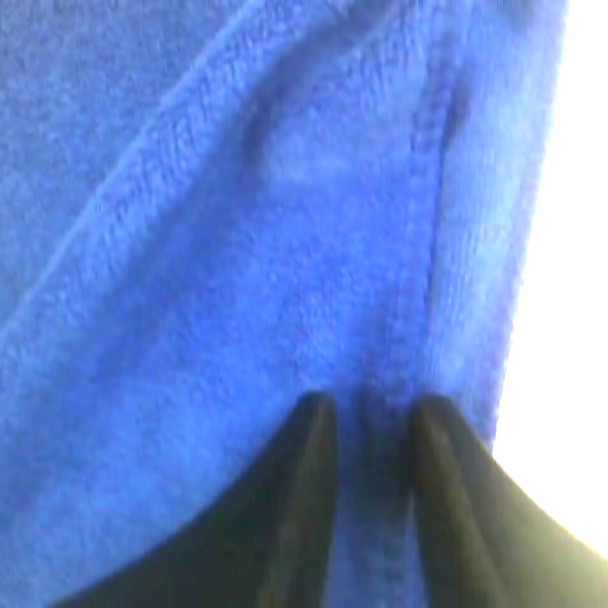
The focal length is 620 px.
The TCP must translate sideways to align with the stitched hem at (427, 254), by 11 millimeters to the right.
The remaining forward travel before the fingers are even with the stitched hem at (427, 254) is 14 millimeters.
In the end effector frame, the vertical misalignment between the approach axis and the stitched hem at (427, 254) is 34 millimeters up.
